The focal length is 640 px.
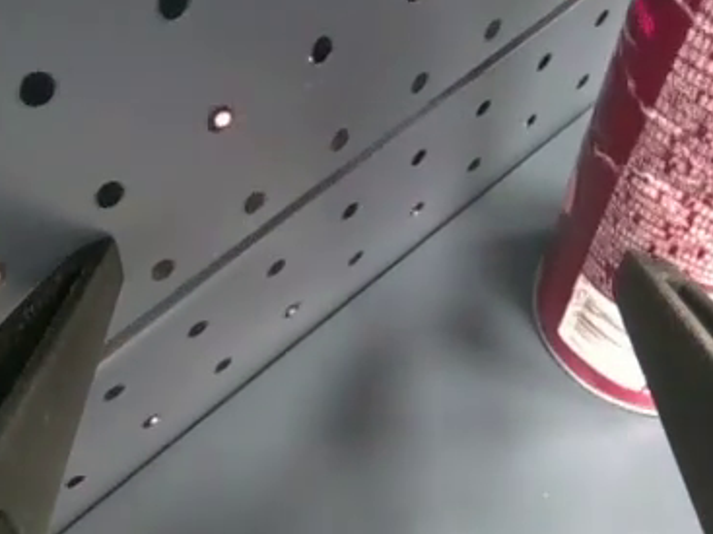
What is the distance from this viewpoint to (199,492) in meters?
0.167

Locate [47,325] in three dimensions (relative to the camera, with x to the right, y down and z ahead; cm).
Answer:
(-4.9, 0.9, 9.8)

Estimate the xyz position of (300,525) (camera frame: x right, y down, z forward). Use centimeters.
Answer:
(-1.5, 6.7, 16.2)

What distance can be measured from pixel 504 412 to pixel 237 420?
0.074 meters

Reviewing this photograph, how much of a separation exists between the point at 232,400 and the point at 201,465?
20 millimetres

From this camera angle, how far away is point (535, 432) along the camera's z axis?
174 millimetres

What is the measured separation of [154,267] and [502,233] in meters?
0.120

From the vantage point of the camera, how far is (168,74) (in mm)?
106

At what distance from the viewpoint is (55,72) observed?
9.2 centimetres

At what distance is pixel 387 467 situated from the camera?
0.558 ft

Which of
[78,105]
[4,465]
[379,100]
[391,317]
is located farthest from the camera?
[391,317]

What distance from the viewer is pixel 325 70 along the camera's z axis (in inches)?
5.20

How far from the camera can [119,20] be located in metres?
0.095

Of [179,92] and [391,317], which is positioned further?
[391,317]

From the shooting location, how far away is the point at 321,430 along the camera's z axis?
0.577 feet

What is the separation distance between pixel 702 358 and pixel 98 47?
0.102 m

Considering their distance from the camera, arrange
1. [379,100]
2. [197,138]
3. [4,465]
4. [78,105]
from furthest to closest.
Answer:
1. [379,100]
2. [197,138]
3. [78,105]
4. [4,465]

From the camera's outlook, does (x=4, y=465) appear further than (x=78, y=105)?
No

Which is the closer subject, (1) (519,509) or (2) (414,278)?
(1) (519,509)

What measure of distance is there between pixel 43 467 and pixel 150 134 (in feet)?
0.189

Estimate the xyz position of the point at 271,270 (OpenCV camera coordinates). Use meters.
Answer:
(-0.022, 0.001, 0.161)

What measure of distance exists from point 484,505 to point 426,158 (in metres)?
0.094

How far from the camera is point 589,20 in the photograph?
0.200 meters
